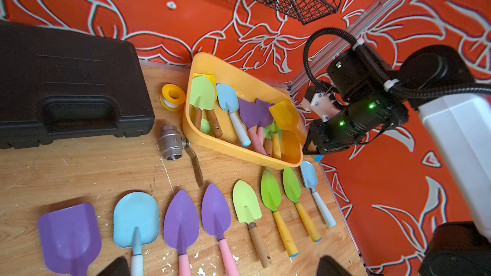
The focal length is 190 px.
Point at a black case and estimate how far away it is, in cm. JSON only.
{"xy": [58, 83], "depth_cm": 30.6}
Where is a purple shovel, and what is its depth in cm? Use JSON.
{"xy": [181, 223], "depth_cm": 37.8}
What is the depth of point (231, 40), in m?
0.550
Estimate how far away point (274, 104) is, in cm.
62.9
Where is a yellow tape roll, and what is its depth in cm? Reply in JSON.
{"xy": [172, 99], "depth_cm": 45.3}
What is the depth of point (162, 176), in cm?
40.1
